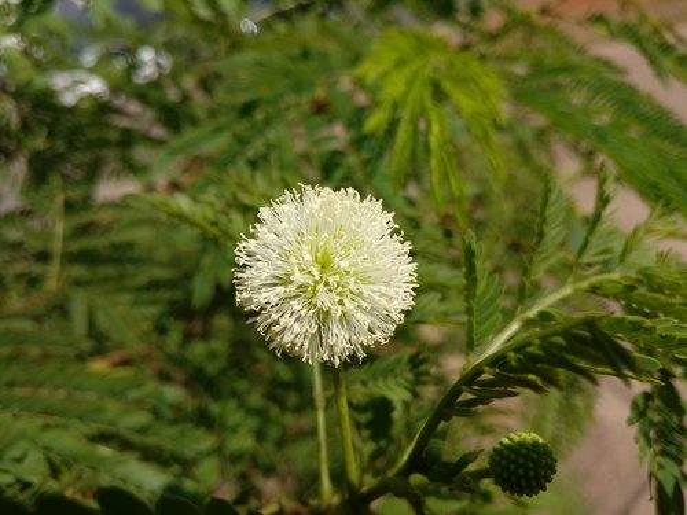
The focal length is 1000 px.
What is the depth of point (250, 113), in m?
0.159
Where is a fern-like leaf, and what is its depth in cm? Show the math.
Pixel: (480, 295)
Edges: (473, 238), (482, 345)
Apparent span = sqrt((482 - 473)^2 + (345 - 238)^2) = 107 px
True span ≈ 1.2 cm
Distance = focal length * true span / apparent span = 1000 * 1.2 / 107 = 11.2 cm
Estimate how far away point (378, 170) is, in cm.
14.9
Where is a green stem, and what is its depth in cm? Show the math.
Pixel: (477, 371)
Edges: (364, 495), (612, 272)
Apparent span = sqrt((612 - 364)^2 + (495 - 272)^2) = 334 px
True span ≈ 3.6 cm
Distance = focal length * true span / apparent span = 1000 * 3.6 / 334 = 10.8 cm
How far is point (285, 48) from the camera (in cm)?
16.5
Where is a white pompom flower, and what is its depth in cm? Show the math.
Pixel: (324, 273)
Edges: (243, 236), (403, 312)
Apparent span = sqrt((403 - 243)^2 + (312 - 236)^2) = 177 px
True span ≈ 2.1 cm
Distance = focal length * true span / apparent span = 1000 * 2.1 / 177 = 11.9 cm
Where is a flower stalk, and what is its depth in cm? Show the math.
Pixel: (320, 433)
Edges: (313, 345), (326, 503)
Apparent span = sqrt((326 - 313)^2 + (503 - 345)^2) = 159 px
True span ≈ 2.1 cm
Distance = focal length * true span / apparent span = 1000 * 2.1 / 159 = 13.2 cm
